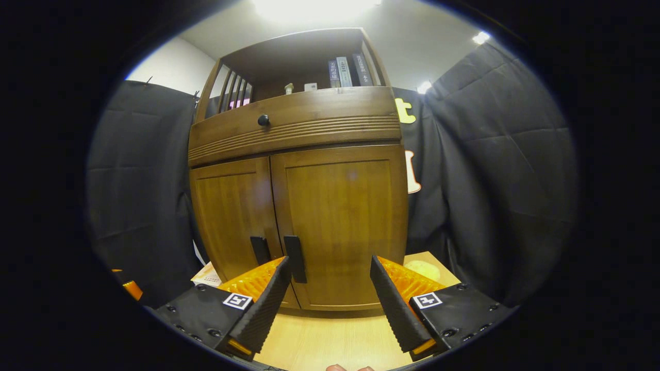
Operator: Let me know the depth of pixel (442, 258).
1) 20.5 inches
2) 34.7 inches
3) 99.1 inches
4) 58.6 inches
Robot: 2
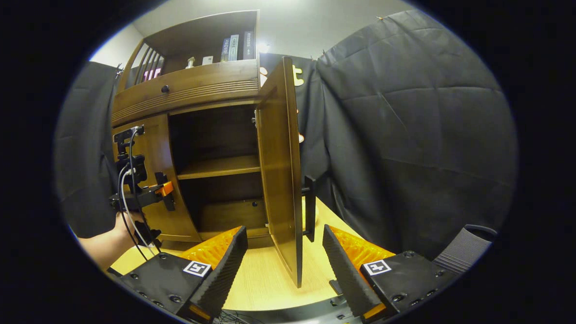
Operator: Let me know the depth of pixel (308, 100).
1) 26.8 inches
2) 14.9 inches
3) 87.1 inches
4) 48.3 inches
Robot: 4
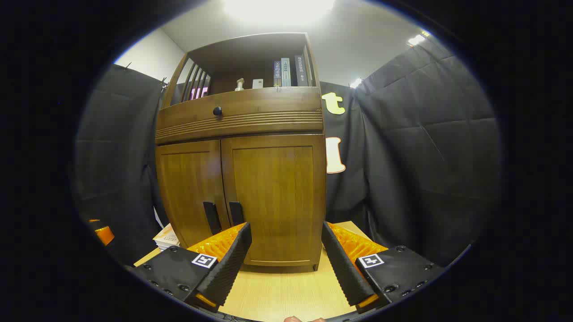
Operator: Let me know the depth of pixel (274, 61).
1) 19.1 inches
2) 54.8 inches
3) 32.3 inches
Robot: 1
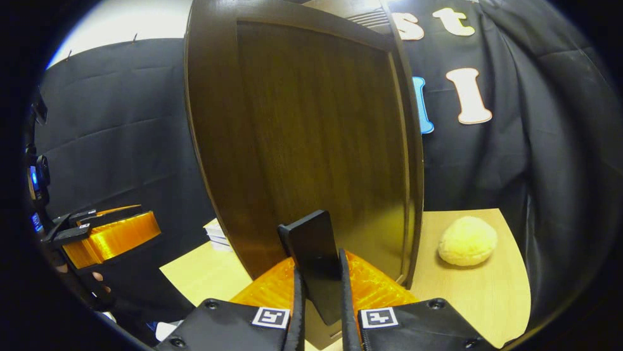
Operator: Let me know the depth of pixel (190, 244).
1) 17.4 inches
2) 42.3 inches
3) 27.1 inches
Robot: 2
